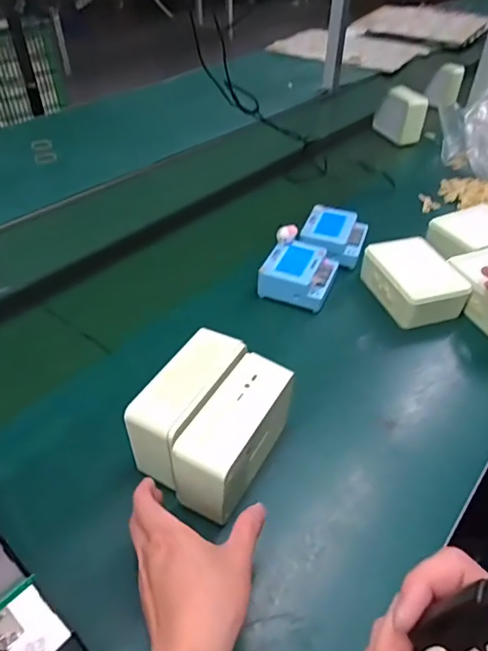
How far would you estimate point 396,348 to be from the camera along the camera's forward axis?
2.173 feet

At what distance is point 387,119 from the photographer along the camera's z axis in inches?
47.09

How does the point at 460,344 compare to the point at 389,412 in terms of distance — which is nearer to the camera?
the point at 389,412

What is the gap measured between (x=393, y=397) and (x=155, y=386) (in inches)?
12.35

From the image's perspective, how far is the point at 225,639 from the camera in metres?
0.287

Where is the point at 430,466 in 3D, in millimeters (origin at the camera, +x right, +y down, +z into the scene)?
(205, 156, 520)

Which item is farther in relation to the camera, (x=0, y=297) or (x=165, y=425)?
(x=0, y=297)

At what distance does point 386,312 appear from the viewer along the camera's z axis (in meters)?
0.704

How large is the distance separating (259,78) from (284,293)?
3.666 feet

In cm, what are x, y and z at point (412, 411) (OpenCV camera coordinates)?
(21.1, 10.8, 59.2)

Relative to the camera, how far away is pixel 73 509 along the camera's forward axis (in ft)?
1.581

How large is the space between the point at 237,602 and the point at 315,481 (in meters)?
0.217

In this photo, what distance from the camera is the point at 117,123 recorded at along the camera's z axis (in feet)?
6.210

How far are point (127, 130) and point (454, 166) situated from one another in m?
1.303

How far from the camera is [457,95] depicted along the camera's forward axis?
1.347m

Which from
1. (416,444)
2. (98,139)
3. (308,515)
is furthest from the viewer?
(98,139)

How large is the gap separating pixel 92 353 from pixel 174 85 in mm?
1566

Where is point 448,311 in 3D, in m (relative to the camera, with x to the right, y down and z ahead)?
(0.299, -0.020, 0.698)

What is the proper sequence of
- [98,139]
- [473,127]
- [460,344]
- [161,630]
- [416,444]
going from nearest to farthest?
[161,630] → [416,444] → [460,344] → [473,127] → [98,139]

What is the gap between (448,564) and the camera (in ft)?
0.758

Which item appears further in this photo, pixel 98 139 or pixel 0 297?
pixel 98 139

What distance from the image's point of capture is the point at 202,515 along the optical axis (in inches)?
18.00

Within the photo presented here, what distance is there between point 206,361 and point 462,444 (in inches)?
12.12
